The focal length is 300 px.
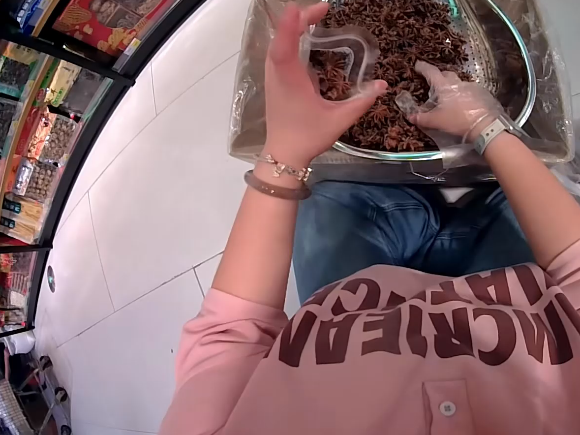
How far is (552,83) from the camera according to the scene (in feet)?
0.93

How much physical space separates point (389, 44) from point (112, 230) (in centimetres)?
121.6

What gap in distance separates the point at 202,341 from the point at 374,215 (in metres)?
0.37

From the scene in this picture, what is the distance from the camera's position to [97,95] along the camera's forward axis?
1.04 metres

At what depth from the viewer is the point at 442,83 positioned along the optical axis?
31.9 centimetres

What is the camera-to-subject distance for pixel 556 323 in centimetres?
15.8

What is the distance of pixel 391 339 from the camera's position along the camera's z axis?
19.4cm

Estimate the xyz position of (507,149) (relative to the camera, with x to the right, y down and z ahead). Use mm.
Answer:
(222, -76, 251)

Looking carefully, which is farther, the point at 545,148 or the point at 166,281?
the point at 166,281

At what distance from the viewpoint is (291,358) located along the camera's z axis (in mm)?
211

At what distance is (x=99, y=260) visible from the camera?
1.19m

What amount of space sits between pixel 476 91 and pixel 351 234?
1.004 ft

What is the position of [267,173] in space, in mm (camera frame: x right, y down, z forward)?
(-21, -39, 268)

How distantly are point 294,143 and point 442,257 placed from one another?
0.42 meters

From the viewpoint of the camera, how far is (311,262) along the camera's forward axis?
527mm

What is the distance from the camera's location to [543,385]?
12.3cm

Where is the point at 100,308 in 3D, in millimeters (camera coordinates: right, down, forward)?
(-914, 396, 1173)

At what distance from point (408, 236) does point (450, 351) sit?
378mm

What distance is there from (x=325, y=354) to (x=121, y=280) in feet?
3.83
